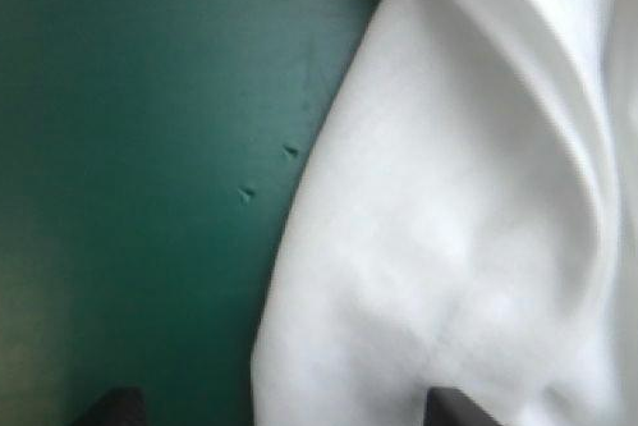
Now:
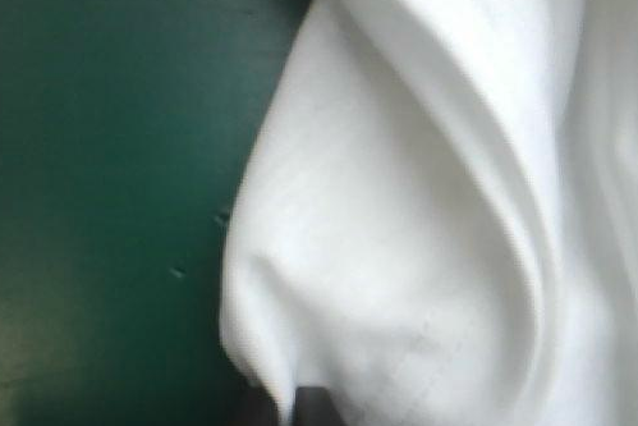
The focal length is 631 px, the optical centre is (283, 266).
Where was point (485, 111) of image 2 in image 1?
[525, 95]
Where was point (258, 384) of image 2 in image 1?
moved
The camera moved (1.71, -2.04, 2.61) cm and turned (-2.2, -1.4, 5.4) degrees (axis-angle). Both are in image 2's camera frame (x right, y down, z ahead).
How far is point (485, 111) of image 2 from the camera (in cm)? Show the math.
Match in image 1: (525, 95)
Lens distortion: small
With the camera's turn undone = (525, 95) rotated by (2.2, 1.4, -5.4) degrees = (527, 44)
Disparity in y = 44 - 111 = -67 px
Pixels from centre = 44 - 266 = -222 px
Depth = (focal length * move down - pixels from centre * move ahead) / disparity = (631 * (-2.04) - (-222) * 2.61) / (-67) = (-1287.24 - (-579.42)) / (-67) = -707.82 / (-67) = 10.6 cm
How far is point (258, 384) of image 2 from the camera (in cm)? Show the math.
Match in image 1: it moved, so can't triangulate
Depth ~ 11.3 cm
